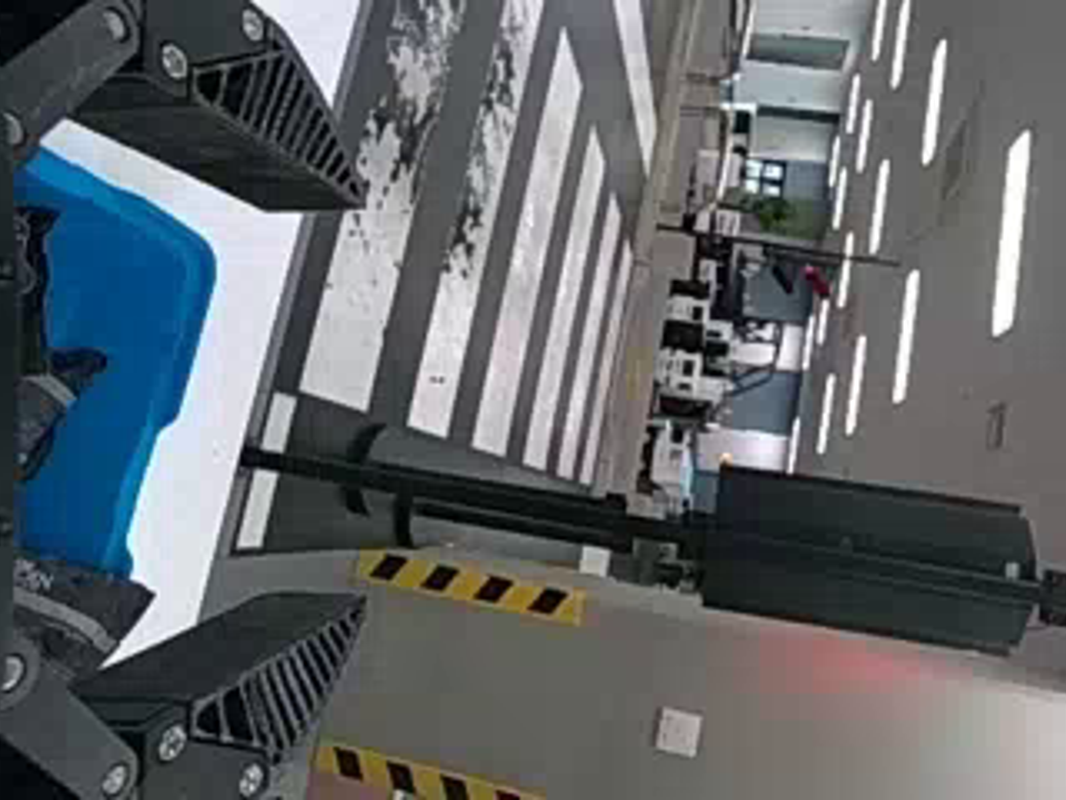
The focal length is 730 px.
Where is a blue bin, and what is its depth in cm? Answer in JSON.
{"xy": [128, 258], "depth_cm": 44.7}
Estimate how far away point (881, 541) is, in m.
1.627
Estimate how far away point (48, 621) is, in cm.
41.2
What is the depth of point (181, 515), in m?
0.584
